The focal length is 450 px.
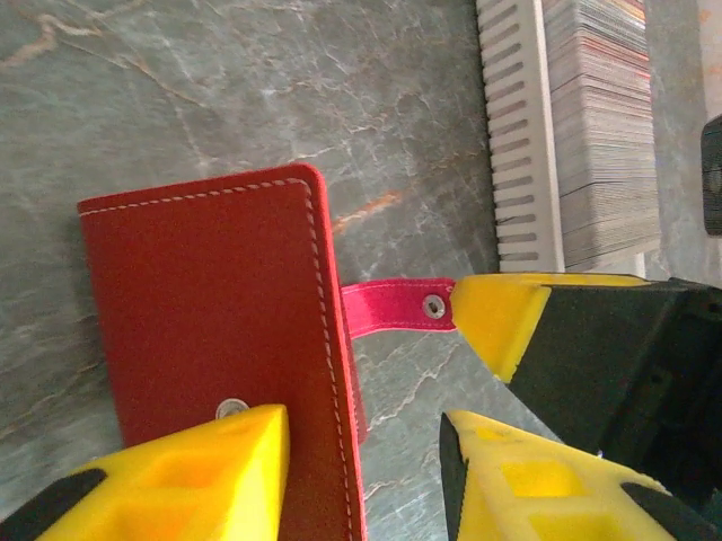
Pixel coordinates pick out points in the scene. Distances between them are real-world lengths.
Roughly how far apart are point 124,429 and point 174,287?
4.8 centimetres

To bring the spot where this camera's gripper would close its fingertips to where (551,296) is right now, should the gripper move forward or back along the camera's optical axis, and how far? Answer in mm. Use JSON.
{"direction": "forward", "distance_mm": 41}

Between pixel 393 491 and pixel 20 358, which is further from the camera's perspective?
pixel 393 491

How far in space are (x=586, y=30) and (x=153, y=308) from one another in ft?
0.73

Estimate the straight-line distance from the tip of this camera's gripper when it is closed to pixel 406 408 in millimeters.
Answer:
112

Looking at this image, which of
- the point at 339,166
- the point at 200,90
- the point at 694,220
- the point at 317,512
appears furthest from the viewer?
the point at 694,220

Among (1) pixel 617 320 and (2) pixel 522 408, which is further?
(2) pixel 522 408

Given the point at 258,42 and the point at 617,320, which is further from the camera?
the point at 258,42

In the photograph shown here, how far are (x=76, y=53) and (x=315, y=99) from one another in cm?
8.2

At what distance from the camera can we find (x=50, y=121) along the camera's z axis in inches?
4.78

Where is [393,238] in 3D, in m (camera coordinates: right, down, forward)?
(0.017, -0.015, 0.199)

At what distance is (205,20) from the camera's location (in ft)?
0.49

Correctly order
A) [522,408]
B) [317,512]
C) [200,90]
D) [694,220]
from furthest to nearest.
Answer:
[694,220]
[522,408]
[200,90]
[317,512]

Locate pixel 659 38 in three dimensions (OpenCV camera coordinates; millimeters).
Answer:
(300, -230, 434)

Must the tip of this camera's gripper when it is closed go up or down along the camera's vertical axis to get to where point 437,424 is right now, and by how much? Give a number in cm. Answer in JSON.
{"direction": "down", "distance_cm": 3.8}

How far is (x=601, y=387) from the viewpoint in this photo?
0.424 ft

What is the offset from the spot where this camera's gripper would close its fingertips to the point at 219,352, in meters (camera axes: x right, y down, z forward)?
(-0.032, -0.016, 0.008)

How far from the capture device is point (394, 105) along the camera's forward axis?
204 millimetres

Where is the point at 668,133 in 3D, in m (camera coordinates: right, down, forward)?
(0.311, -0.137, 0.437)

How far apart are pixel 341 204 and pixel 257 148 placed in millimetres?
41

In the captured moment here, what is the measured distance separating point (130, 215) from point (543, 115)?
0.618ft

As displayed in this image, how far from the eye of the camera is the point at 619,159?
0.726 ft

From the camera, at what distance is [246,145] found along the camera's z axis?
15.8 cm

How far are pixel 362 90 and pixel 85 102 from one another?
0.11 meters

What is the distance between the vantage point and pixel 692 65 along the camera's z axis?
1.631 ft

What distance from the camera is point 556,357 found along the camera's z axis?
0.442 ft

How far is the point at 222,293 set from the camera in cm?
9.8
